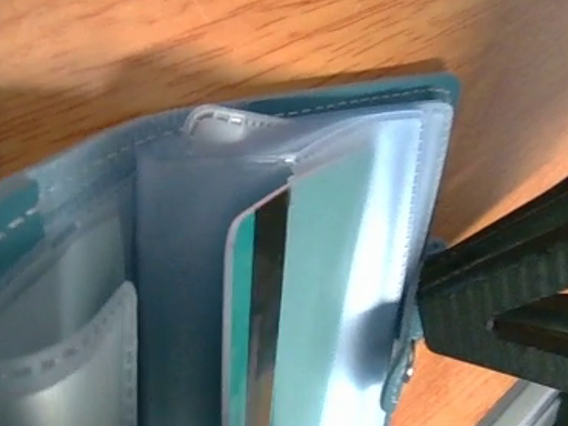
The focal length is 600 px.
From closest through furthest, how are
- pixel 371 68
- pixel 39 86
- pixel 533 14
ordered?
pixel 39 86, pixel 371 68, pixel 533 14

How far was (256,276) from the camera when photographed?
78 mm

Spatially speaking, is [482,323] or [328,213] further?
[482,323]

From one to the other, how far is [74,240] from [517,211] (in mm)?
104

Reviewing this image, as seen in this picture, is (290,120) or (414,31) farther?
(414,31)

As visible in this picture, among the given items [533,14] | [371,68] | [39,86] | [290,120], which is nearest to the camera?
[39,86]

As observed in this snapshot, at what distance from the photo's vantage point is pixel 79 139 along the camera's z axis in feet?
0.248

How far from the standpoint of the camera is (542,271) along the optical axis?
11.9cm

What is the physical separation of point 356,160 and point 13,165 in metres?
0.051

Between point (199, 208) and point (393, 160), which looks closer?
point (199, 208)

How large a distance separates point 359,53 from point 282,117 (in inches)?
0.96

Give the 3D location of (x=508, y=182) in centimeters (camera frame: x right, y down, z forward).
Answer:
(6.3, -0.8, 17.5)

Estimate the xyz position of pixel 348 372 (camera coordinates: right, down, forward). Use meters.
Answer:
(0.013, 0.032, 0.120)

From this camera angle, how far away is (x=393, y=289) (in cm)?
12.1

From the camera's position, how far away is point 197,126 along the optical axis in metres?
0.083

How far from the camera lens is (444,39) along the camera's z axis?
0.416ft

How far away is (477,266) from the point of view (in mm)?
128

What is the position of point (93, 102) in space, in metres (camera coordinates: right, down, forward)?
(-0.024, -0.014, 0.075)

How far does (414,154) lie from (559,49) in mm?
82

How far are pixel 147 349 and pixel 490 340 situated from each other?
8.1 cm

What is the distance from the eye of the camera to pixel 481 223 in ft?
0.560

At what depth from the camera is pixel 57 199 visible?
0.069 meters
